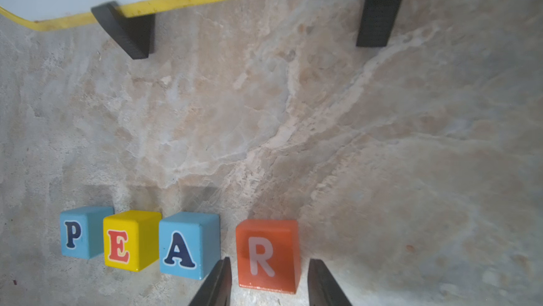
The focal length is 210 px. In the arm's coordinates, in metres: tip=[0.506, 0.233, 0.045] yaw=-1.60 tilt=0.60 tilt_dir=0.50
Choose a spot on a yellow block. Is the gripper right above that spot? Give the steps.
Yellow block: at (131, 233)
Going straight down, the gripper lands at: (276, 259)
Offset right in the picture ≈ -0.092 m
Offset up in the picture ≈ 0.002 m
Picture right, in the arm's axes = (cos(yaw), sin(yaw)) = (cos(-1.60), sin(-1.60)) = (-0.029, -1.000)
Picture up, in the arm's axes = (-sin(yaw), cos(yaw)) = (1.000, -0.029)
Move = offset right × picture right + offset up × picture up = -0.092 × (-0.029, -1.000) + 0.002 × (1.000, -0.029) = (0.005, 0.092) m
Target = tip + move = (0.506, 0.233) + (0.005, 0.092) = (0.511, 0.325) m
Length of the move = √(0.005² + 0.092²) = 0.092 m
Lined up (within 0.02 m)? 0.092 ≥ 0.02, so no
